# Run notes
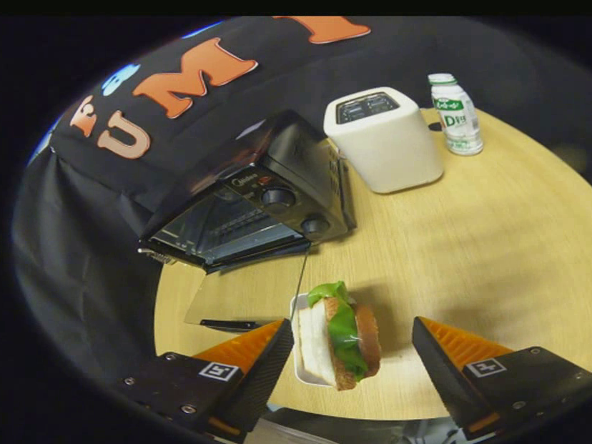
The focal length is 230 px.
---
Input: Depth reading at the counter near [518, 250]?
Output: 19.2 centimeters
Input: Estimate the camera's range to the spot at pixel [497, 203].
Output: 24.4 centimeters
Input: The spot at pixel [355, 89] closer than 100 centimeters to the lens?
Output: yes
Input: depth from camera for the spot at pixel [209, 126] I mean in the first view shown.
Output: 68.5 centimeters
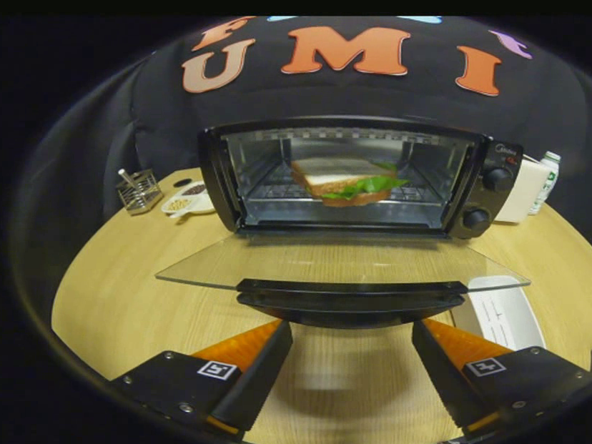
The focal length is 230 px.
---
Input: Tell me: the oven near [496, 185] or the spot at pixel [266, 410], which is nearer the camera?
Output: the spot at pixel [266, 410]
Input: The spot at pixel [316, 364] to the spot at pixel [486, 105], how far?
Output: 84.7 centimeters
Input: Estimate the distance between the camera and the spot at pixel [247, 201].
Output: 33.9 centimeters
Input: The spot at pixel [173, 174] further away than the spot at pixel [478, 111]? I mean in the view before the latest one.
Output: yes
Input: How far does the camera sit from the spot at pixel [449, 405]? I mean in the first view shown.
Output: 5.1 centimeters
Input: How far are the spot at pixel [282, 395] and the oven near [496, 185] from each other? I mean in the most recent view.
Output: 33.7 centimeters
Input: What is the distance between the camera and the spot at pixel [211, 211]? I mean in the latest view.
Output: 44.8 centimeters
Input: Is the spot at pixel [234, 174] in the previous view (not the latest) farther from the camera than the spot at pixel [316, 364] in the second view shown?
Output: yes
